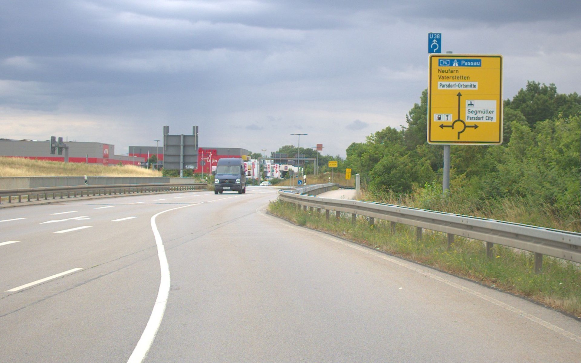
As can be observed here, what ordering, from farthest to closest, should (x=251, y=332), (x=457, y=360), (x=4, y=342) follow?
(x=251, y=332) > (x=4, y=342) > (x=457, y=360)

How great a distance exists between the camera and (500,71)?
32011 mm

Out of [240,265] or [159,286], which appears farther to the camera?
[240,265]

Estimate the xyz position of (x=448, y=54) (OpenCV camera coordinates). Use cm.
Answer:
(497, -381, 3221)

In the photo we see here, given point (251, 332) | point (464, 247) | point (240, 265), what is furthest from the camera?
point (464, 247)

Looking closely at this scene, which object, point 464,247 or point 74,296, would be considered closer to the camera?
point 74,296

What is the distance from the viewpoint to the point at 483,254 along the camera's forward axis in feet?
50.2

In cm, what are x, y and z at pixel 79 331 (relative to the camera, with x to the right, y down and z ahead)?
(-196, 144, 975)

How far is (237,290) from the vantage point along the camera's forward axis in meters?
12.9

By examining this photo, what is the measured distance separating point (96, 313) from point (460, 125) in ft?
74.2

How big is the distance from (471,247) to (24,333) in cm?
1043

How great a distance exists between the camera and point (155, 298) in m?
12.2

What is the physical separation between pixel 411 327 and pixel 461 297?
2450 millimetres

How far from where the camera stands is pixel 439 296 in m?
12.4

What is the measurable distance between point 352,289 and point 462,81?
20.0m

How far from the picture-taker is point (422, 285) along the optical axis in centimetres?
1357

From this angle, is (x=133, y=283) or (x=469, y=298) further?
(x=133, y=283)

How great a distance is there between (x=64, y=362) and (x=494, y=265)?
7645mm

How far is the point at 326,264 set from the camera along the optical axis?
654 inches

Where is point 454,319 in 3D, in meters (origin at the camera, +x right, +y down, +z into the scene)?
(1.69, 1.43, 10.53)

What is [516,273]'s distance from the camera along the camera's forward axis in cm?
1362

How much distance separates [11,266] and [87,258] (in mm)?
1706

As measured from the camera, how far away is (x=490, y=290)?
514 inches
